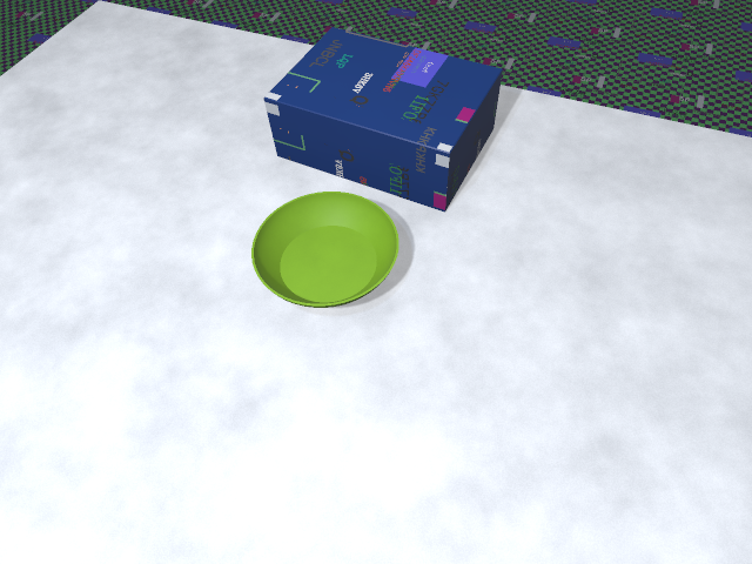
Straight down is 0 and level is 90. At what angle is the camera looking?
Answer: 36°
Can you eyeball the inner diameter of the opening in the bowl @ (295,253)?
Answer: 10.5 centimetres
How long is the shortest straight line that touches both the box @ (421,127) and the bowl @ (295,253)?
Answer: 3.6 centimetres
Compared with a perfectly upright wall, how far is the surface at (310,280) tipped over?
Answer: 90°
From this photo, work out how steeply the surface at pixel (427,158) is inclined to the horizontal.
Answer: 90°
